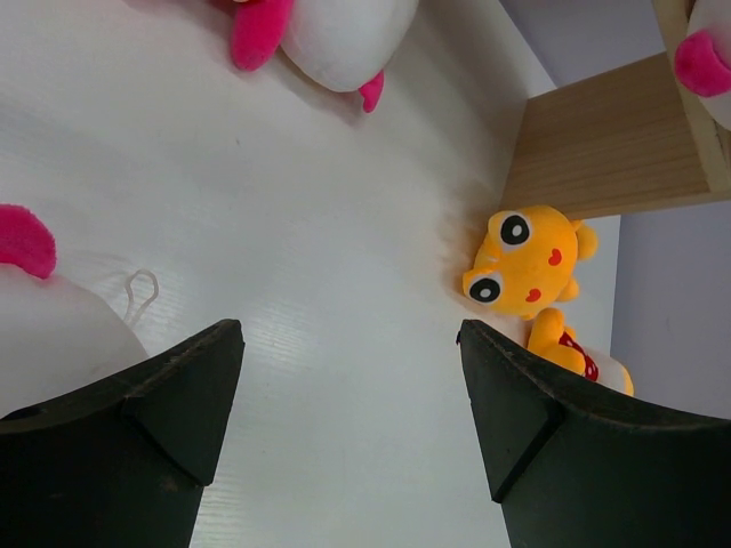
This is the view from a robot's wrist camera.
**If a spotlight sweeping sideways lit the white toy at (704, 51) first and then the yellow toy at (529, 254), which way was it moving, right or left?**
Left

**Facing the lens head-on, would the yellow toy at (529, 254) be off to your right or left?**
Left

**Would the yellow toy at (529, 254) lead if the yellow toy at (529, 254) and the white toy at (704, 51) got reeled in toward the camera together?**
No

